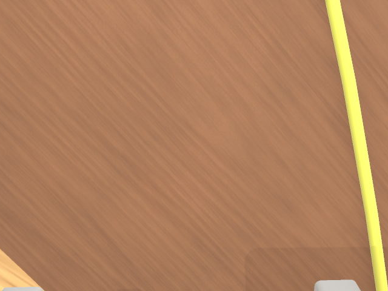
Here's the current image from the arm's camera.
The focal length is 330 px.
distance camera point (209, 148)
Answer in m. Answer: 0.148 m
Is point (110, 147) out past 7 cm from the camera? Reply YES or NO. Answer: YES
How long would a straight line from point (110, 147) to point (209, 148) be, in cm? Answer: 4.5 cm
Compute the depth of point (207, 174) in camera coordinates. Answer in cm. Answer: 15.1 cm
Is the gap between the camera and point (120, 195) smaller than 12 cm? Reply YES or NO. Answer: NO
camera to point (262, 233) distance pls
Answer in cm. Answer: 15.4 cm
